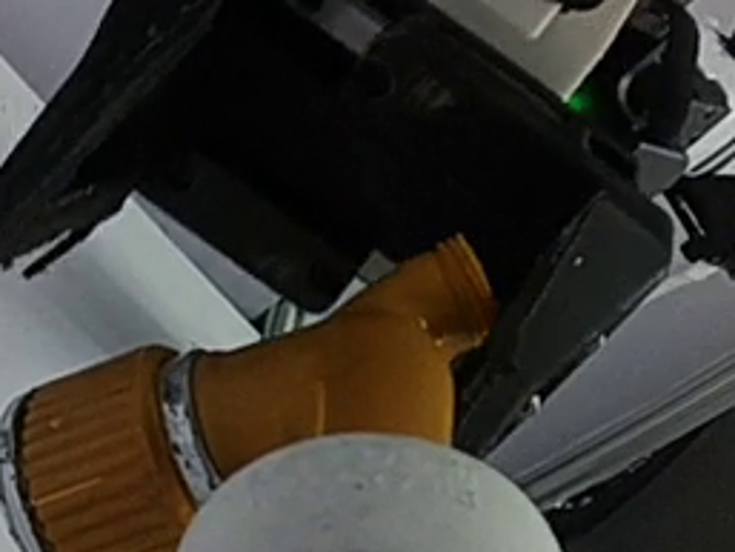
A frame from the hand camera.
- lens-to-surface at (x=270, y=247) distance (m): 0.214
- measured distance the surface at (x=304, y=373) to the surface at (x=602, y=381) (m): 0.786
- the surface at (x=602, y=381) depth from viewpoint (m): 0.882
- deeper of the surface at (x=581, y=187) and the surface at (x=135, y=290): surface at (x=135, y=290)
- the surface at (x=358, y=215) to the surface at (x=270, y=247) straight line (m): 0.021
